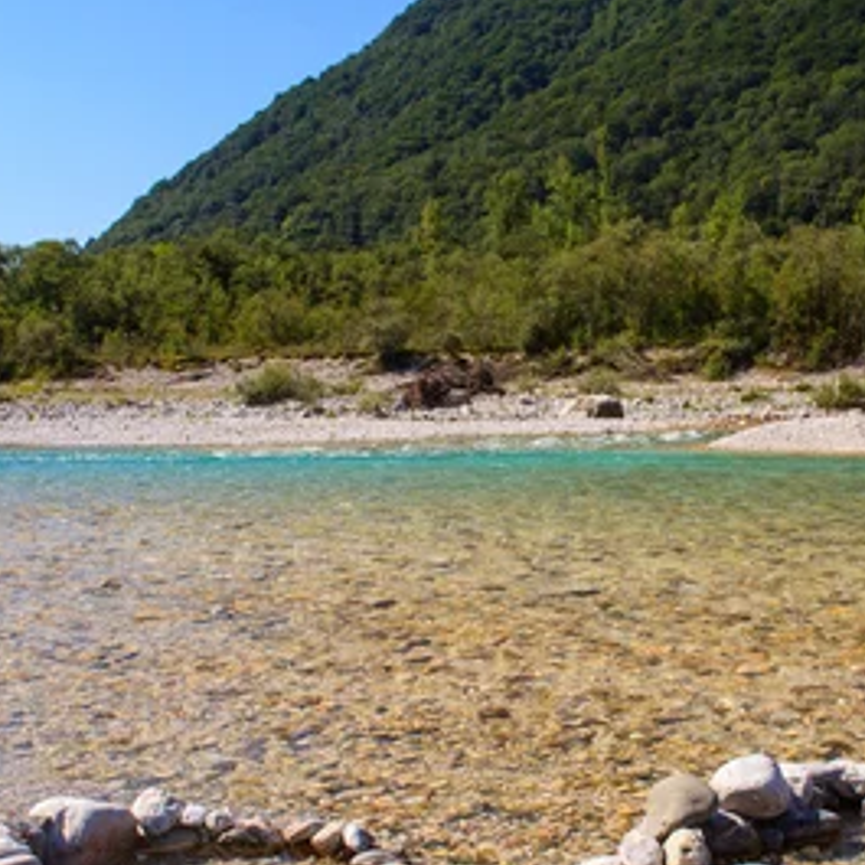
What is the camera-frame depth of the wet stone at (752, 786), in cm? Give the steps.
Opposite edges: (709, 785), (791, 786)
Real span across the view ≈ 28.1 cm
Apparent span = √((791 − 709)² + (786 − 785)²) = 82 px
Focal length ≈ 1160 px
Depth = focal length × real span ÷ apparent span = 1160 × 28.1 ÷ 82 = 397.5 cm
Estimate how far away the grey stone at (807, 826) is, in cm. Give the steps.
Opposite edges: (780, 830), (842, 827)
Real span across the view ≈ 21.2 cm
Apparent span = √((842 − 780)² + (830 − 827)²) = 62 px
Depth = focal length × real span ÷ apparent span = 1160 × 21.2 ÷ 62 = 396.6 cm
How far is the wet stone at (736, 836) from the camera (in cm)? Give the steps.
Opposite edges: (704, 837), (761, 838)
Real span across the view ≈ 18.8 cm
Apparent span = √((761 − 704)² + (838 − 837)²) = 57 px
Depth = focal length × real span ÷ apparent span = 1160 × 18.8 ÷ 57 = 382.6 cm
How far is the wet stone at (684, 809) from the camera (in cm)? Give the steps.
Opposite edges: (644, 804), (718, 804)
Real span across the view ≈ 24.4 cm
Apparent span = 718 − 644 = 74 px
Depth = focal length × real span ÷ apparent span = 1160 × 24.4 ÷ 74 = 382.5 cm
